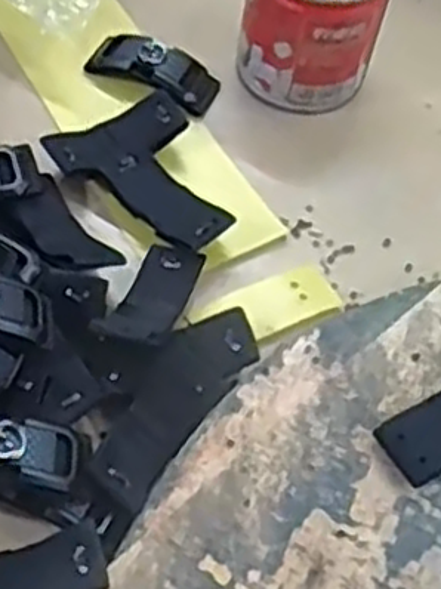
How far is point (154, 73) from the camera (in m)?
0.464
